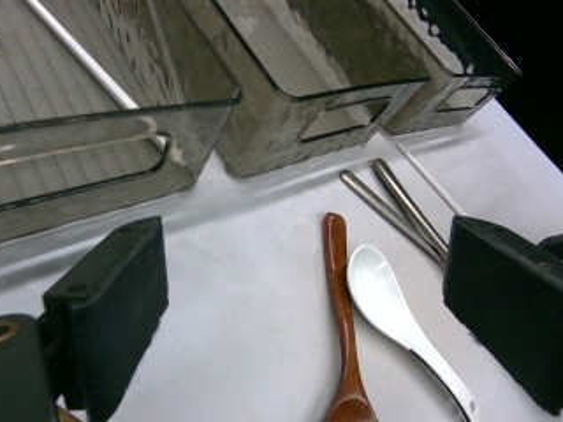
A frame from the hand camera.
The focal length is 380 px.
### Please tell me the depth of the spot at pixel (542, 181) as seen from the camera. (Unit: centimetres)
46 centimetres

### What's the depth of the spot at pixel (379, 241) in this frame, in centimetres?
28 centimetres

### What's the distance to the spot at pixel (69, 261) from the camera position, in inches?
7 inches

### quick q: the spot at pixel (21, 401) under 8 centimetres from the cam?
yes

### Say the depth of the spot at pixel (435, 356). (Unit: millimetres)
233 millimetres

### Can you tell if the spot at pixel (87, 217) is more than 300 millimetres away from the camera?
no

